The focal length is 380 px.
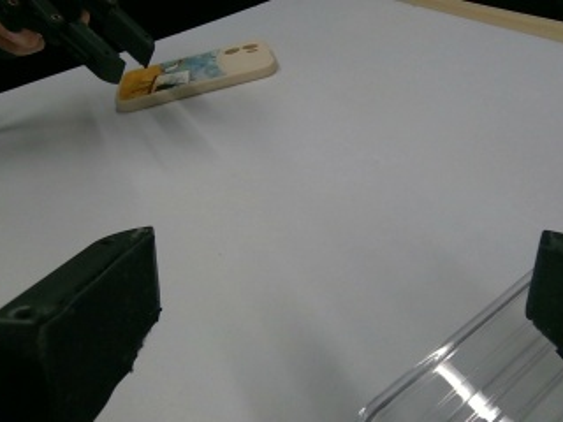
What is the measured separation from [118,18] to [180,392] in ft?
0.88

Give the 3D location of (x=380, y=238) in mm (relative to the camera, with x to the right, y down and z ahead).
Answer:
(58, 16, 219)

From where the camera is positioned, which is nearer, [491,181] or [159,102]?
[491,181]

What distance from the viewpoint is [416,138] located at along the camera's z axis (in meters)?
0.27

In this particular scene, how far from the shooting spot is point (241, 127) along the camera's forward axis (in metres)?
0.33

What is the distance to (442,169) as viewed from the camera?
9.65 inches

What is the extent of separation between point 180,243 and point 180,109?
0.18 meters

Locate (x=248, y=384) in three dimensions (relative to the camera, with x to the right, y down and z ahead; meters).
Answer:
(-0.015, 0.080, 0.178)

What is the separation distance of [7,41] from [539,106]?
1.314ft

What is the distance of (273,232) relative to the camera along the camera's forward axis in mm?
240

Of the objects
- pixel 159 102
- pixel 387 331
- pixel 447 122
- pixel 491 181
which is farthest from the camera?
pixel 159 102

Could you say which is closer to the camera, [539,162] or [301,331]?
[301,331]

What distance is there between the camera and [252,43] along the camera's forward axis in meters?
0.43

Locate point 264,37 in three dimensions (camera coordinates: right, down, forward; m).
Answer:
(-0.019, -0.208, 0.460)

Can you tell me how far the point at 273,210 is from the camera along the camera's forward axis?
0.835 ft

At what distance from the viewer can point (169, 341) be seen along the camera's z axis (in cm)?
20.3

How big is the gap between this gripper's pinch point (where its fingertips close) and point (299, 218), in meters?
0.13

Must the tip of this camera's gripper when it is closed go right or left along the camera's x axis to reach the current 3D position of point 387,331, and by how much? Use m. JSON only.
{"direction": "right", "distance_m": 0.035}

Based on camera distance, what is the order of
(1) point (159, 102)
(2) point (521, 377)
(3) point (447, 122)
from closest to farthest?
(2) point (521, 377) < (3) point (447, 122) < (1) point (159, 102)

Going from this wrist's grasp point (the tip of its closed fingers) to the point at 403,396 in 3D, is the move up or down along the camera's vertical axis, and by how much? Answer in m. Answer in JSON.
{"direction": "down", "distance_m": 0.072}

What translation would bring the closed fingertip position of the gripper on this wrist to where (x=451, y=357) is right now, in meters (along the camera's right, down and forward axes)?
(0.060, 0.059, 0.053)

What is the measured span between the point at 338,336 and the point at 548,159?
6.90 inches

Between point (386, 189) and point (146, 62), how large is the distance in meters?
0.22

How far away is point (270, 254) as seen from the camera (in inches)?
9.02

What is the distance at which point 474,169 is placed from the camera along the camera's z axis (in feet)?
0.78

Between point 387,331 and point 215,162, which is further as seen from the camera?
point 215,162

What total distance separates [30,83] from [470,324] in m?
0.58
